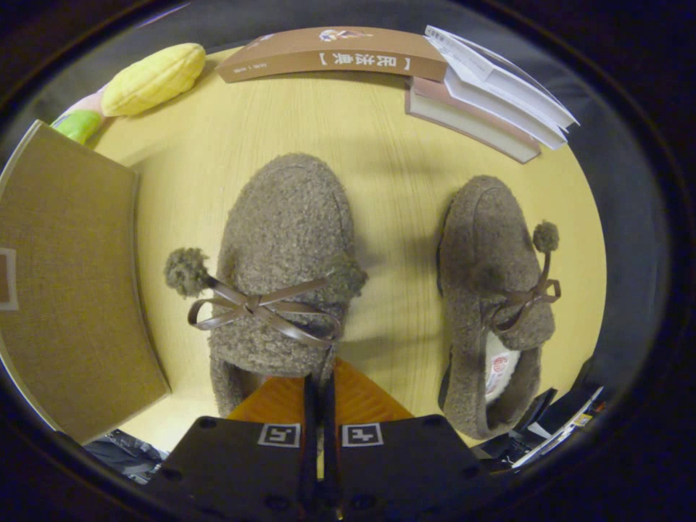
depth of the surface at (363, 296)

173 mm.

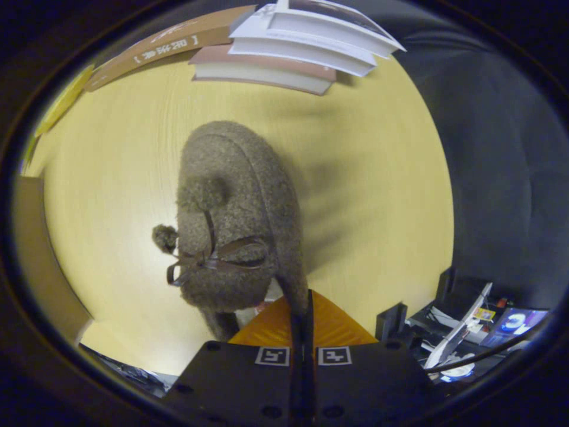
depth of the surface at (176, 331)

160 mm.

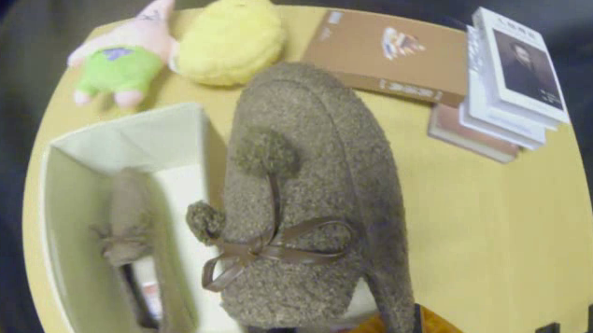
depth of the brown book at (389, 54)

434 mm.

